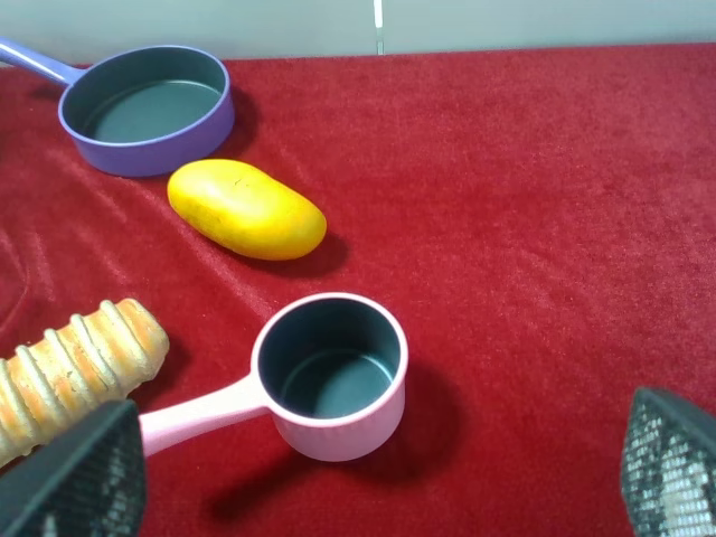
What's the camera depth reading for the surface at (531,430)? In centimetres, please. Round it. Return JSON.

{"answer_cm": 40}

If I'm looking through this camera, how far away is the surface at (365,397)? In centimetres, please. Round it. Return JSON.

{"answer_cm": 42}

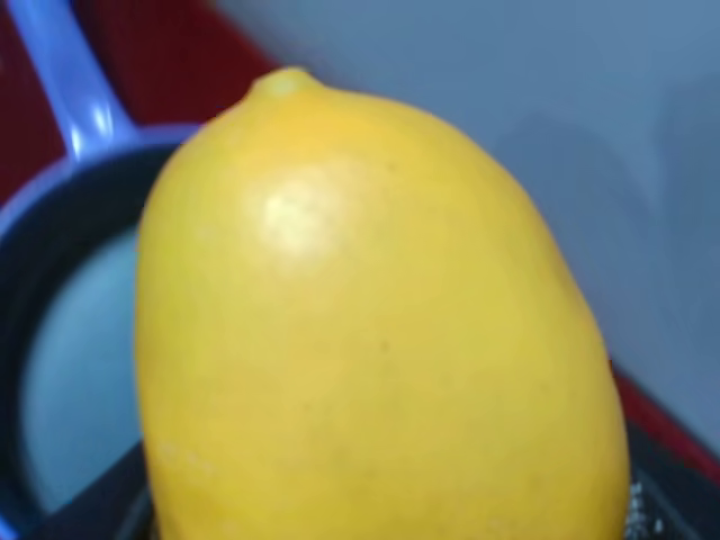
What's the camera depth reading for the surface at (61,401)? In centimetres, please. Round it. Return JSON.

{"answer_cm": 22}

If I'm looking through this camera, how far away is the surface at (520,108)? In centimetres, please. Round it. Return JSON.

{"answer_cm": 26}

